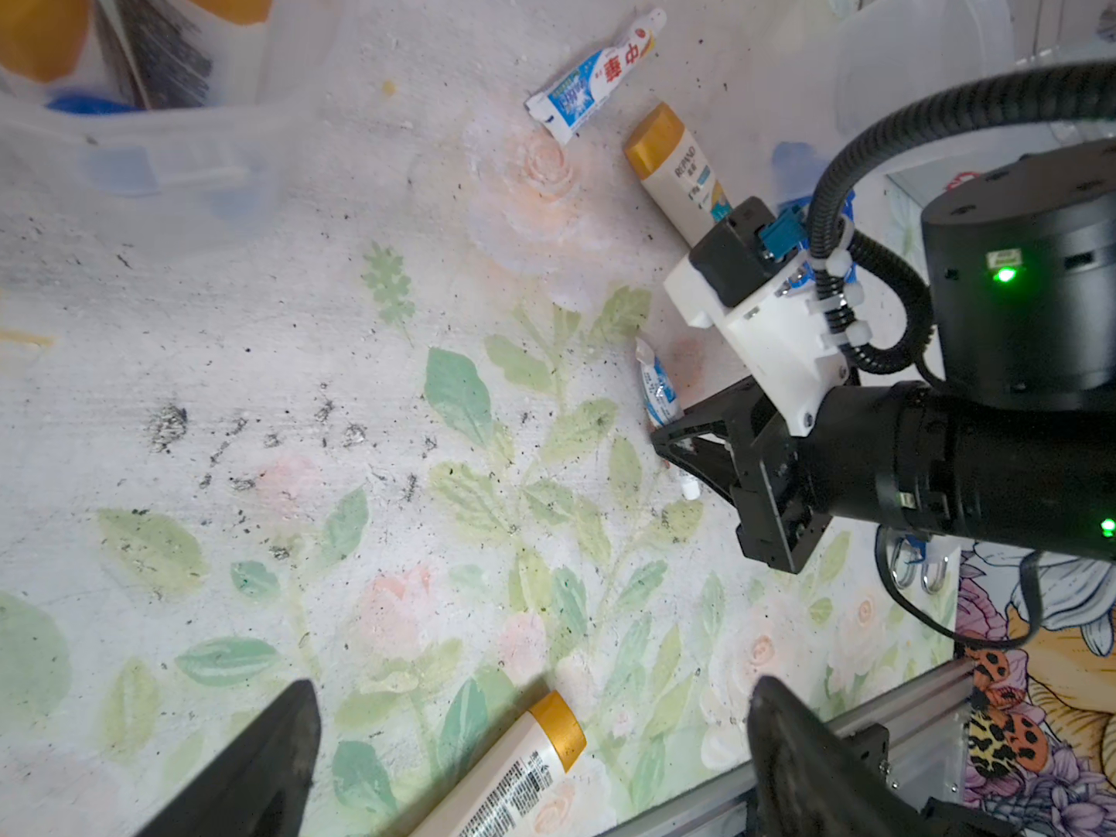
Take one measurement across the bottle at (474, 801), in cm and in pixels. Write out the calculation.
True size ≈ 3.4 cm
Endpoints: (457, 785), (507, 832)
Size in pixels = √((507 - 457)² + (832 - 785)²) = 69 px
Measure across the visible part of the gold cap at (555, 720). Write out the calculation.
True size ≈ 3.5 cm
Endpoints: (543, 699), (577, 757)
Size in pixels = √((577 - 543)² + (757 - 699)²) = 67 px
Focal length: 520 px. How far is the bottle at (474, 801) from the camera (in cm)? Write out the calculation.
Depth = focal length · true size / size in pixels = 520 · 3.4 / 69 = 25.6 cm
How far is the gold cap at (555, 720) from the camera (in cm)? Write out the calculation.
Depth = focal length · true size / size in pixels = 520 · 3.5 / 67 = 27.2 cm
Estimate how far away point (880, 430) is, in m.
0.21
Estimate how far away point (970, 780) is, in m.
0.63
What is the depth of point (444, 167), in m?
0.26
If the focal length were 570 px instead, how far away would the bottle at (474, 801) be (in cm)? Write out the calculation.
Depth = focal length · true size / size in pixels = 570 · 3.4 / 69 = 28.1 cm
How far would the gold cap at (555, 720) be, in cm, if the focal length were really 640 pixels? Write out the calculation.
Depth = focal length · true size / size in pixels = 640 · 3.5 / 67 = 33.4 cm
